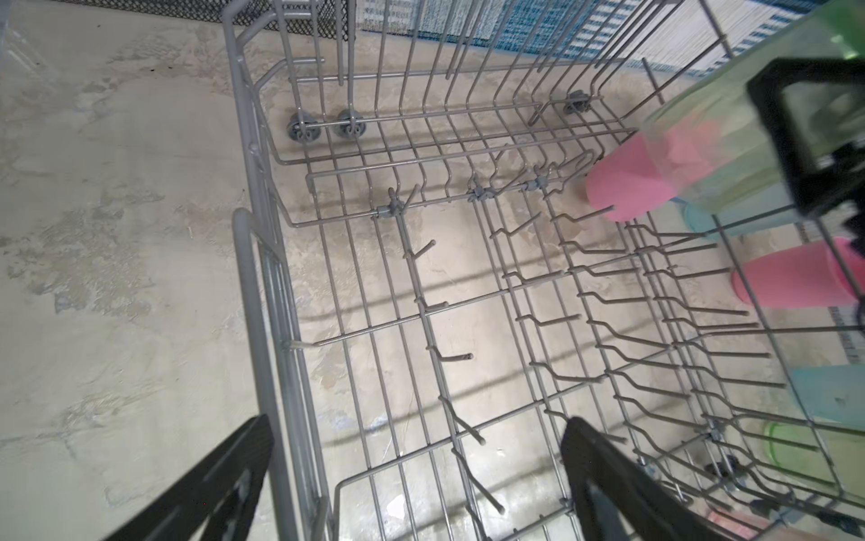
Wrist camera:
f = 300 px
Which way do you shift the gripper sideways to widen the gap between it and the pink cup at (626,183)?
left

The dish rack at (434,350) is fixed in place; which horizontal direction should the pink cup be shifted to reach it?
left

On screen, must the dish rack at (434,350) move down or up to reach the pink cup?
up

